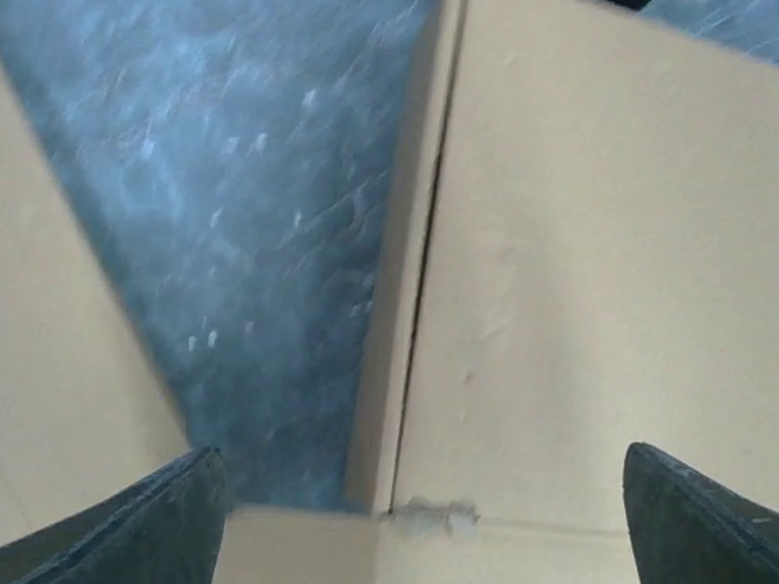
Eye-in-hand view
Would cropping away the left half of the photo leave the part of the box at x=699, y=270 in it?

Yes.

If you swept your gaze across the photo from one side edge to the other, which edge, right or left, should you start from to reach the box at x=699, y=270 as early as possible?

Right.

